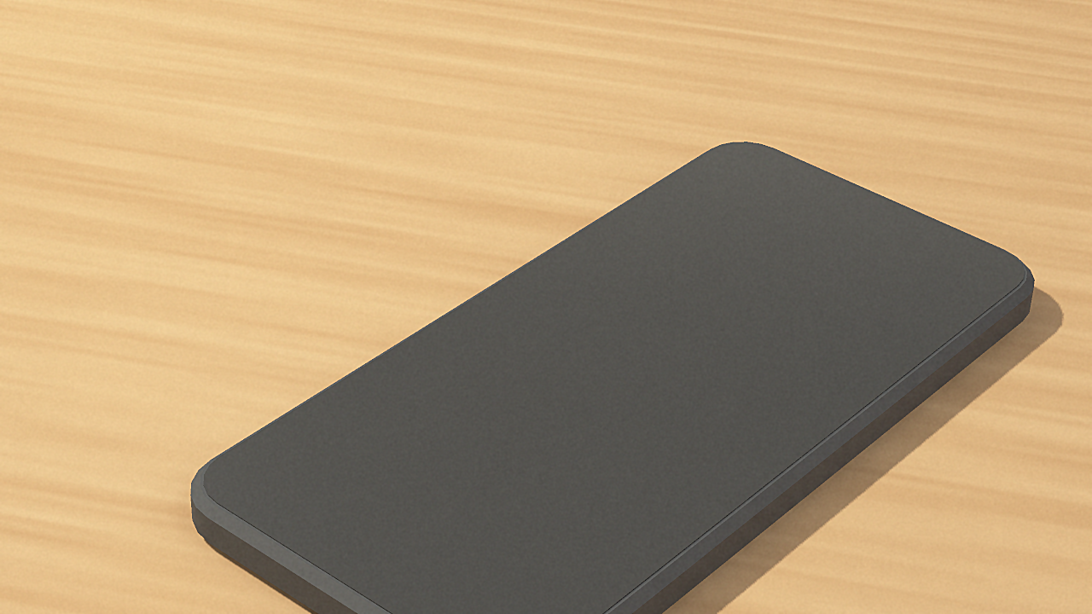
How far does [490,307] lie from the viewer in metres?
0.398

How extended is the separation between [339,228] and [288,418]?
6.8cm

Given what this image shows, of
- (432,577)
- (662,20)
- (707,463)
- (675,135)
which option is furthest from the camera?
(662,20)

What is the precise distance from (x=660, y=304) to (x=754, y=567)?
0.194ft

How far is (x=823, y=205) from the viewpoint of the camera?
1.402 feet

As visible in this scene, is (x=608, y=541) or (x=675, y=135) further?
(x=675, y=135)

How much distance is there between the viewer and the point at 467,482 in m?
0.360

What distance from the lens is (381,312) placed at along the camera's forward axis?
41.0 cm

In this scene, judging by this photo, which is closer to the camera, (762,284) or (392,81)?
(762,284)

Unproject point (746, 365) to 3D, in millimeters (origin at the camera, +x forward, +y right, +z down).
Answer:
(387, 33, 10)

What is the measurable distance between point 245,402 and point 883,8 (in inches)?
7.44

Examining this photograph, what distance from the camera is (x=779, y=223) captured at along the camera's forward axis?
0.422 meters

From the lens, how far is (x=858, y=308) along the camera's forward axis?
401 millimetres

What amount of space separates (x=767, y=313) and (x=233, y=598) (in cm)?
10.6

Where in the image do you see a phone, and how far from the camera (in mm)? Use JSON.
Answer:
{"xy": [618, 402], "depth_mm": 377}

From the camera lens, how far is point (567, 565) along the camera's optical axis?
345 millimetres

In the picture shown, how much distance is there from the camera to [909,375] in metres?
0.386

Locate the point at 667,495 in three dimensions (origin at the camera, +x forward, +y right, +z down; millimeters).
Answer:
(359, 18, 29)
